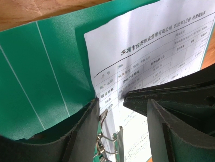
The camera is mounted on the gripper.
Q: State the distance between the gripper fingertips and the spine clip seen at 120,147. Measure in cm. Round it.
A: 10
